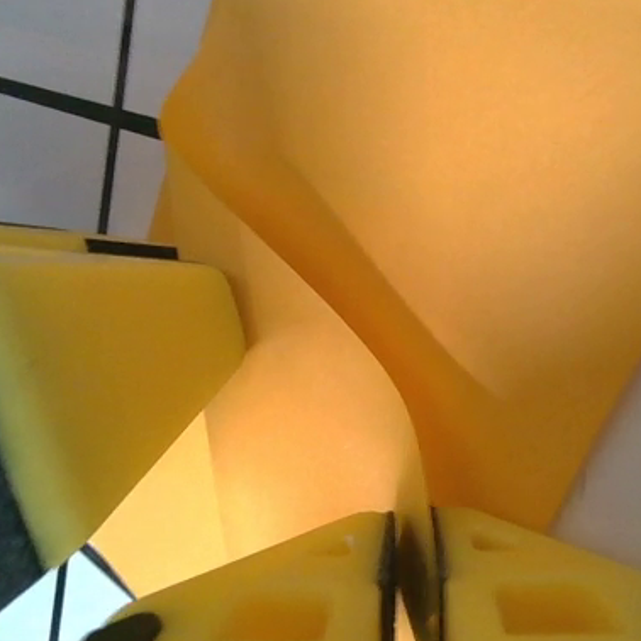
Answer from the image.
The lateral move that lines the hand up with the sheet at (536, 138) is 1.6 cm to the right.
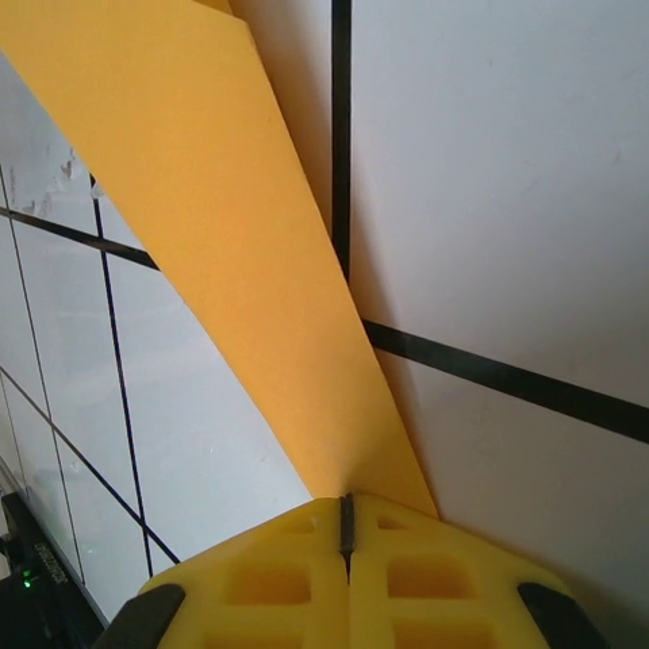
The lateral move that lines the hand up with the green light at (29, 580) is 18.8 cm to the left.
